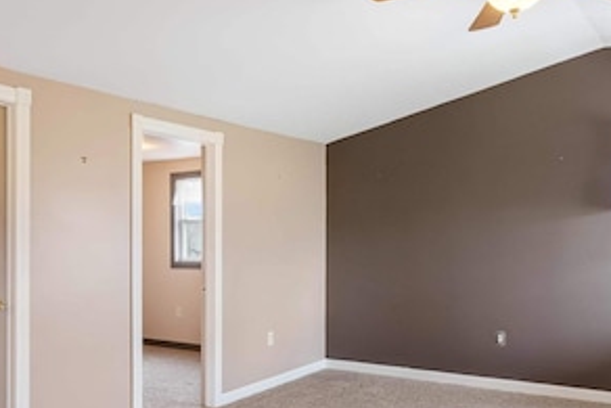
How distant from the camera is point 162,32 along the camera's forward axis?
3.40m

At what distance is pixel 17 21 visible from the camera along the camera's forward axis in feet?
9.84

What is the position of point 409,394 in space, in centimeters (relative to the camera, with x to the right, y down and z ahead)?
(83, 156, 512)

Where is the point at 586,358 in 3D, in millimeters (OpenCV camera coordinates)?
(2193, 1231, 5064)

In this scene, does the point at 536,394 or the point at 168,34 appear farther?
the point at 536,394

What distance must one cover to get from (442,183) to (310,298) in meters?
1.60

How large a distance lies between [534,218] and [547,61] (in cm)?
123

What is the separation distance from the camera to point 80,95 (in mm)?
3764

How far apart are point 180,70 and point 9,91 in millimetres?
1003

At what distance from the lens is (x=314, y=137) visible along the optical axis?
600cm

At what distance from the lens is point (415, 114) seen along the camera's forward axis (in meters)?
5.90

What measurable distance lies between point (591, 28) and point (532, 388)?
9.06 feet

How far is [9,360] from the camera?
329cm

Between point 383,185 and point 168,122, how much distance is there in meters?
2.37

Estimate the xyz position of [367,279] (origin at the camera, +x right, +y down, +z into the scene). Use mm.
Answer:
(567, 728, 6023)

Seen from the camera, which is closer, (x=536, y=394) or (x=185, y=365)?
(x=536, y=394)

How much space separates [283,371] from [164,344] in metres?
2.45

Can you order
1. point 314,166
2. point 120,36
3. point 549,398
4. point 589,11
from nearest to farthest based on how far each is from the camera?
point 120,36 → point 589,11 → point 549,398 → point 314,166

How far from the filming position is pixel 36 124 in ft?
11.5

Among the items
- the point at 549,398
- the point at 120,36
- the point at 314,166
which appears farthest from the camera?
the point at 314,166

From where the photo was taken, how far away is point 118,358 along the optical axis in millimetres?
3889

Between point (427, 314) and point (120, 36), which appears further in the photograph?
point (427, 314)

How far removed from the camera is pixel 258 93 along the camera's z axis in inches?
180
